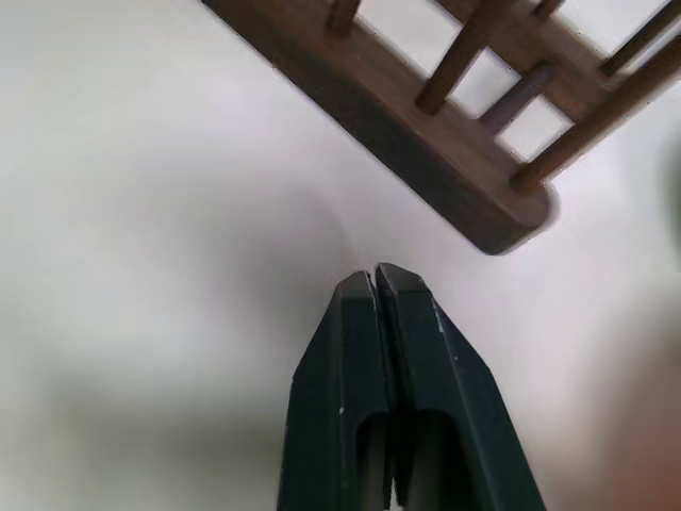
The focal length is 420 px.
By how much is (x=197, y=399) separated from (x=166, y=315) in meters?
0.02

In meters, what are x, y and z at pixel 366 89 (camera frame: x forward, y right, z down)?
(0.128, 0.010, -0.050)

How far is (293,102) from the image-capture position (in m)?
0.14

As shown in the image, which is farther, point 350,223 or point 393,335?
point 350,223

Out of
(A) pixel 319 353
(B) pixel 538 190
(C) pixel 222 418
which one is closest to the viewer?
(A) pixel 319 353

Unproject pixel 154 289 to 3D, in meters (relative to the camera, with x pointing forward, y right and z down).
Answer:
(0.101, -0.043, 0.008)

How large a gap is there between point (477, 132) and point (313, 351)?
100 mm

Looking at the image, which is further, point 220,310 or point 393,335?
point 220,310

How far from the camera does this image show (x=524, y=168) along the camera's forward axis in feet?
0.42

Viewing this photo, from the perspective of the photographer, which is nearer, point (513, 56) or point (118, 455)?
point (118, 455)

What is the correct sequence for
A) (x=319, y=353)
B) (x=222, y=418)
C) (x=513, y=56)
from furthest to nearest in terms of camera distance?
(x=513, y=56), (x=222, y=418), (x=319, y=353)

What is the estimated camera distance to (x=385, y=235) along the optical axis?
0.419ft

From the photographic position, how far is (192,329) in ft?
0.33

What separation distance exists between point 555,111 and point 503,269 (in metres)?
0.09

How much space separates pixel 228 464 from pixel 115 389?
2.9cm

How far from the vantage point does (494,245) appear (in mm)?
135

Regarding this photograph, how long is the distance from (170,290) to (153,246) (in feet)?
0.04

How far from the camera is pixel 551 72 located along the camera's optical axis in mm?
176

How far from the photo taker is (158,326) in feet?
0.32

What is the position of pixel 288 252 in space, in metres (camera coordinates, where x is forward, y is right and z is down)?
(0.115, -0.012, 0.000)

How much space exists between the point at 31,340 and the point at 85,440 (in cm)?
2.4

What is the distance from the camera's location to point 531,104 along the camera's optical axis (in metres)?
0.18

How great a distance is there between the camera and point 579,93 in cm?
17.6
